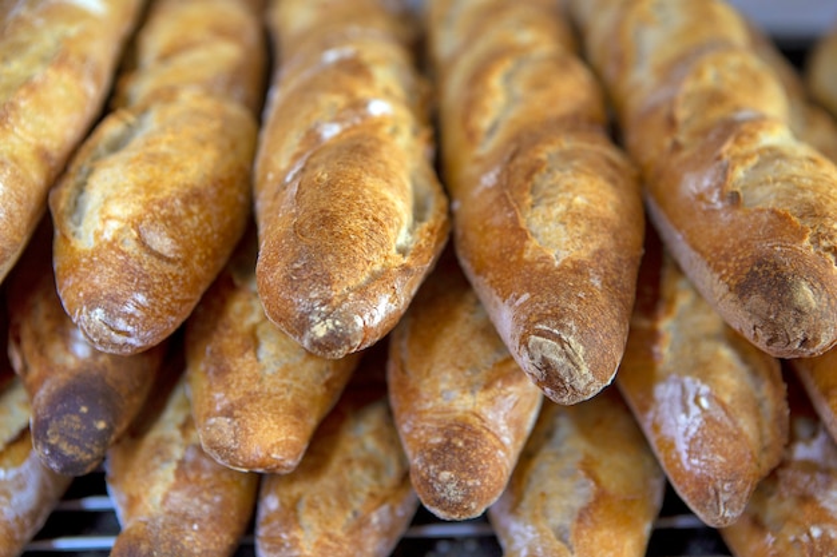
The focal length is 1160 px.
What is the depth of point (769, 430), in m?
0.455
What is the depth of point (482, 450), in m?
0.437
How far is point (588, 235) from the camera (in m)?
0.443
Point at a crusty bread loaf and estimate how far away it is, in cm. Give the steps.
Location: (699, 394)
Edges: (649, 234), (742, 509)
Size in the image = sqrt((742 - 649)**2 + (509 - 234)**2) = 290 px
Physical size ~ 11.5 cm
Depth = focal length * physical size / size in the image = 1160 * 11.5 / 290 = 46.0 cm
